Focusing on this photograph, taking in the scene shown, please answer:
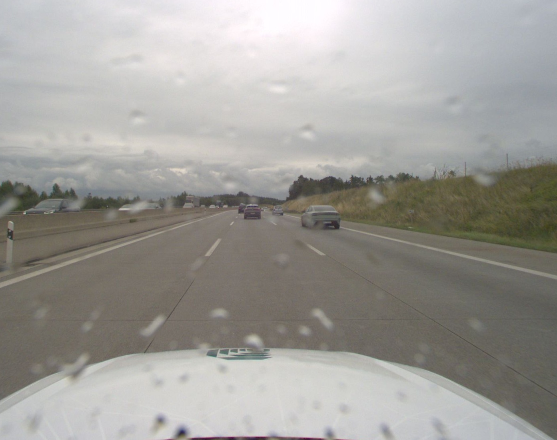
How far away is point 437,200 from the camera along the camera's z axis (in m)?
31.6

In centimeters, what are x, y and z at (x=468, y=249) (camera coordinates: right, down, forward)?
(586, 90, 1311)

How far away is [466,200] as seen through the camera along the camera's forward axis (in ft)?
90.8

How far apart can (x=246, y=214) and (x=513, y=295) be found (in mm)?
34155

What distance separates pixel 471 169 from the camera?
108 feet

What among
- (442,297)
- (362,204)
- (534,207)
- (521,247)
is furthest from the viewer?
(362,204)

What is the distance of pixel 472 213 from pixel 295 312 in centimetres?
2305

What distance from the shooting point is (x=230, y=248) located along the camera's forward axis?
13.4 metres

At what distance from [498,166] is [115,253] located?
2742cm

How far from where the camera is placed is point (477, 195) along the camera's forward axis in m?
26.9

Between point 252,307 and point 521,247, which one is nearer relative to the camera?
point 252,307

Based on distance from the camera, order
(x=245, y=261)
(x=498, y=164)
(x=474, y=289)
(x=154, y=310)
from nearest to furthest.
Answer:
(x=154, y=310)
(x=474, y=289)
(x=245, y=261)
(x=498, y=164)

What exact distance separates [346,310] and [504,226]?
18.2m

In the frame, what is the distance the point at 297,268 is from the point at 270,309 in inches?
145

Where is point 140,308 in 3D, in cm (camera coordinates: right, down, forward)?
(-207, 128, 558)

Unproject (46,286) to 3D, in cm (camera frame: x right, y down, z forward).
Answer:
(-445, 126, 699)

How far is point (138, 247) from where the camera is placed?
1362 centimetres

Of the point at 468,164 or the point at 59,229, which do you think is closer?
the point at 59,229

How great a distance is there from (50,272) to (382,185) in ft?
146

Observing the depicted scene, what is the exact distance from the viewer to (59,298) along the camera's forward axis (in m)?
6.16

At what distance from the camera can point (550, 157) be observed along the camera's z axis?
79.3 feet

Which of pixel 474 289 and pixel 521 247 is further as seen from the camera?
pixel 521 247

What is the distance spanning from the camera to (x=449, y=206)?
28553 mm
